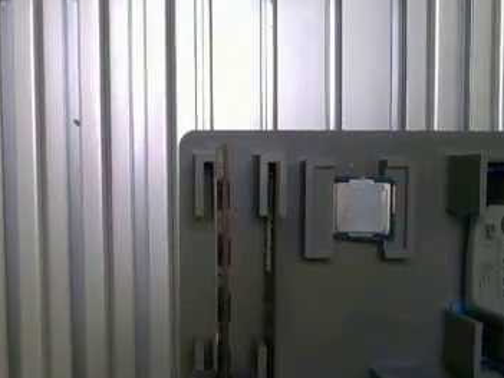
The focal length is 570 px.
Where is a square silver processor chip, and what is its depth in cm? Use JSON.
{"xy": [361, 210], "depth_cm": 33.0}
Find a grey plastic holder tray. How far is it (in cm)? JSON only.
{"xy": [361, 306], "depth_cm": 34.2}
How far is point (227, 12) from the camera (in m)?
0.339
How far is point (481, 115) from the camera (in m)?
0.341
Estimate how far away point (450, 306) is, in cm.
34.2
